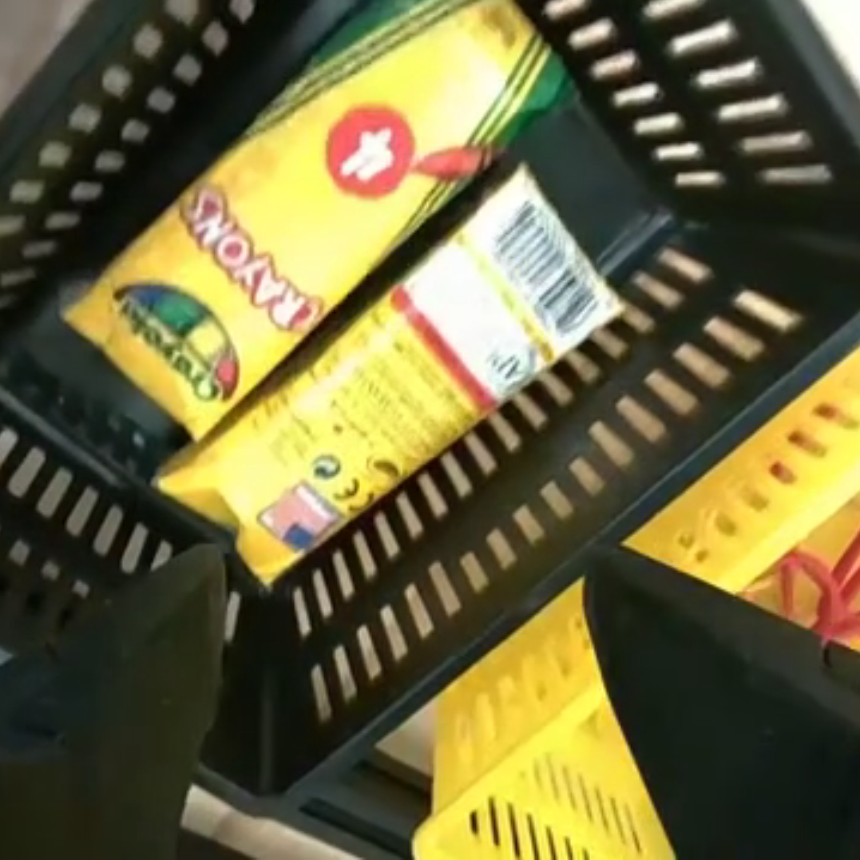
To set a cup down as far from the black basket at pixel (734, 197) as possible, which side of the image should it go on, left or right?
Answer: Left.
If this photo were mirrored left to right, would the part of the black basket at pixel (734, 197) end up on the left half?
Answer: Yes.
